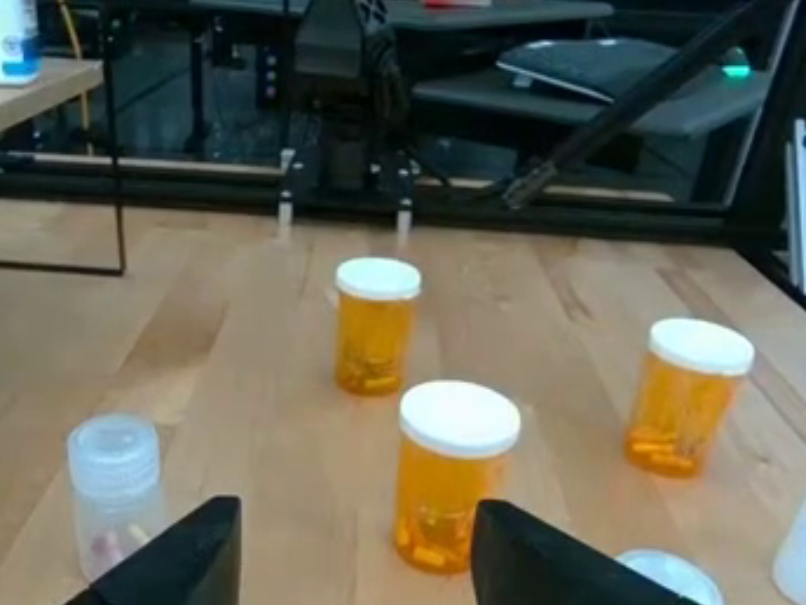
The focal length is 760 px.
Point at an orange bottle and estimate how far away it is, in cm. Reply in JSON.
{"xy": [699, 359], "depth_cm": 34.1}
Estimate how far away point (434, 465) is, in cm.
28.3
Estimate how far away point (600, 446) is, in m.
0.397
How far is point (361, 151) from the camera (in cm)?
67.5
